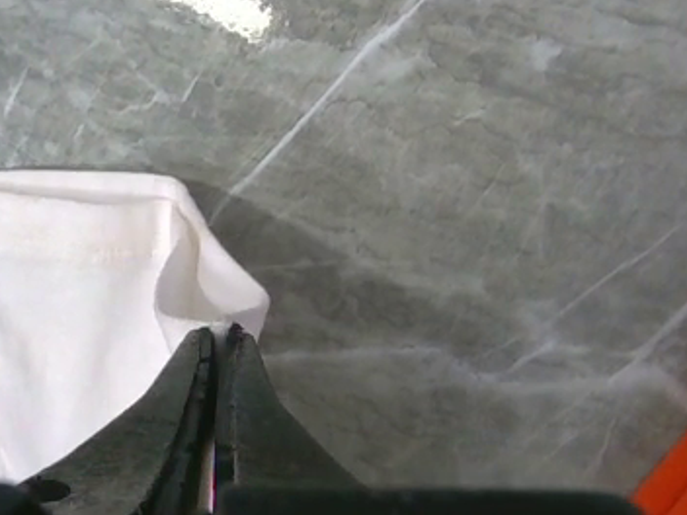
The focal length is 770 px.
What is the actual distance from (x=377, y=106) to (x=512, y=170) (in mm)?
42

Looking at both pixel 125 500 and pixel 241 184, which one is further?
pixel 241 184

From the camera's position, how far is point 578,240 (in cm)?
22.7

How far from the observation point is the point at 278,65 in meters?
0.224

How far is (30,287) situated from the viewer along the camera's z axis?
235 millimetres

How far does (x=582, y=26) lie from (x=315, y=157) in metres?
0.081

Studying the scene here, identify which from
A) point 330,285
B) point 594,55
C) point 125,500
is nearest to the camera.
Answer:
point 125,500

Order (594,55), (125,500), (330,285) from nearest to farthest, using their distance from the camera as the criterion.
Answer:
(125,500)
(594,55)
(330,285)

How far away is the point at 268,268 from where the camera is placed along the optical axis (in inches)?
9.32

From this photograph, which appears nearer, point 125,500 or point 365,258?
point 125,500

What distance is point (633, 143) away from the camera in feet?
0.723

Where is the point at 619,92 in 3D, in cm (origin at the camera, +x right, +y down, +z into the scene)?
(7.4, -4.5, 21.8)

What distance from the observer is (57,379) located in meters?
0.241

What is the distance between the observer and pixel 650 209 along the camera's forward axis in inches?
8.80

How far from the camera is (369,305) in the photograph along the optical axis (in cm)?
23.7

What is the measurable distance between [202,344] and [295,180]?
0.106m

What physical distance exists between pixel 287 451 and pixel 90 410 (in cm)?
17.4

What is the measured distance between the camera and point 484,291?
23.2cm

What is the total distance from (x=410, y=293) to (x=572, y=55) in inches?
3.15

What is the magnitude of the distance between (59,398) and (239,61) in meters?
0.123

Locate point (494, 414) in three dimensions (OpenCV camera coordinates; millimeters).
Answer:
(45, 48, 240)

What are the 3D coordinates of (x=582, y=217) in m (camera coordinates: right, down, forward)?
(0.066, -0.011, 0.226)
